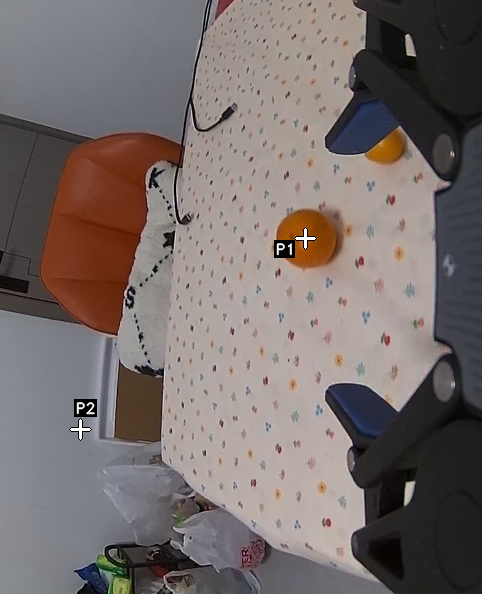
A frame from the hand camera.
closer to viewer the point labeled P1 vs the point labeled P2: the point labeled P1
